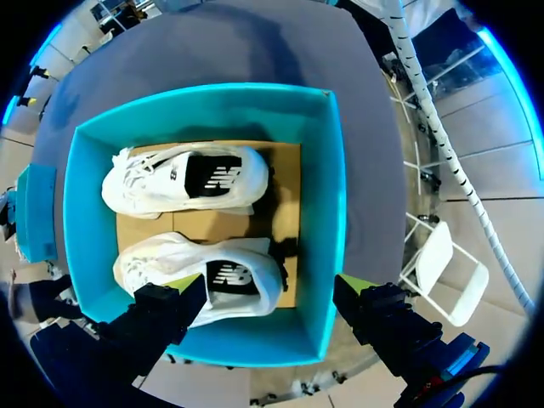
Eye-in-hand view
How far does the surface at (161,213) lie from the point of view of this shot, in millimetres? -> 268 millimetres.
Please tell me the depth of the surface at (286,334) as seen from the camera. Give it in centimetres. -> 20.0 centimetres.
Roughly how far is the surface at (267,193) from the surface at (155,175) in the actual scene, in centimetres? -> 16.6 centimetres.
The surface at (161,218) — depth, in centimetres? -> 26.9 centimetres.
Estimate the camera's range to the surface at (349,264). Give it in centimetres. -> 29.3 centimetres.
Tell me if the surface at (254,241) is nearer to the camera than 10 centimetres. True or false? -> False.
